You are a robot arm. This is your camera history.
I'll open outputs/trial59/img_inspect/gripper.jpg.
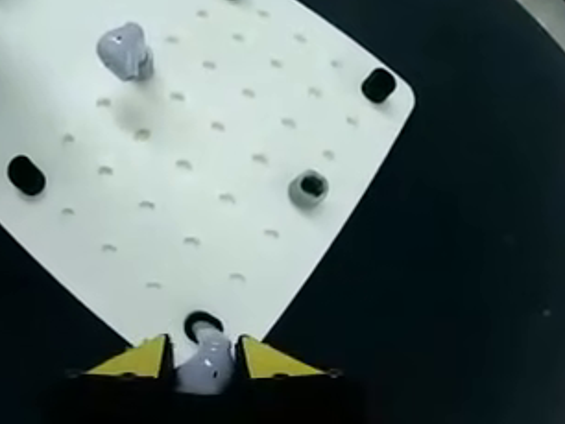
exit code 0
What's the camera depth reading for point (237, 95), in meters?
0.147 m
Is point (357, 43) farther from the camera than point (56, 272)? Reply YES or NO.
YES
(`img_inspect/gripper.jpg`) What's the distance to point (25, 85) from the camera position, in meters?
0.124 m
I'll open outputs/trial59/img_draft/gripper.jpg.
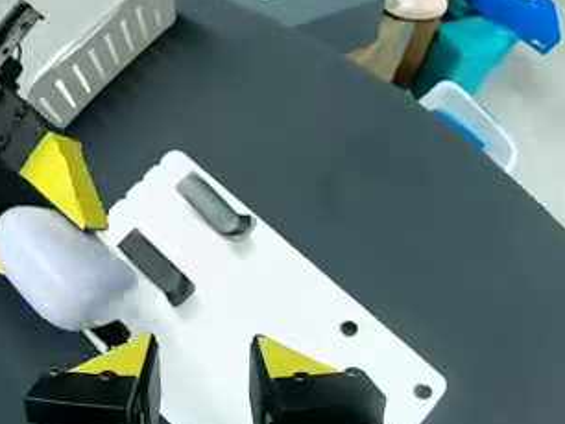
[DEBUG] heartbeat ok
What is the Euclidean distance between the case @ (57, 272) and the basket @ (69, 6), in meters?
0.438 m
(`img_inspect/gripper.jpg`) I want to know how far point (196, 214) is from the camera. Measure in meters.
0.133 m
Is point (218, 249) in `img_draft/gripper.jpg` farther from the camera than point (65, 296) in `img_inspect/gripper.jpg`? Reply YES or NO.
YES
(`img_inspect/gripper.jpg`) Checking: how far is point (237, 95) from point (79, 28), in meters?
0.074 m
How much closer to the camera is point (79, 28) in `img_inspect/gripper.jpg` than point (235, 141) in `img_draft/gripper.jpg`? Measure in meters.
0.194 m
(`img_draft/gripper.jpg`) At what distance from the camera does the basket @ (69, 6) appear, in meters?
0.380 m
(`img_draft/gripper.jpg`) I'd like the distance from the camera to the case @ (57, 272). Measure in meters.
0.099 m
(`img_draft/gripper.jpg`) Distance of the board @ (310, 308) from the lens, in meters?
0.281 m
